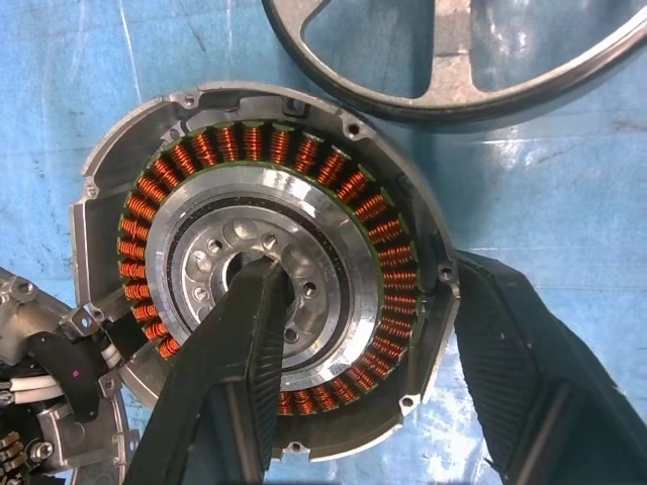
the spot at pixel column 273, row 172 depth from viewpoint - 9.0 centimeters
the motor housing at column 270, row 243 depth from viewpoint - 9.7 centimeters
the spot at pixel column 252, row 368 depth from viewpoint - 6.2 centimeters
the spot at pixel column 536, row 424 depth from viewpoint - 6.2 centimeters
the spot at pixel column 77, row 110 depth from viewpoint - 12.0 centimeters
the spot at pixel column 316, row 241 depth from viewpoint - 9.3 centimeters
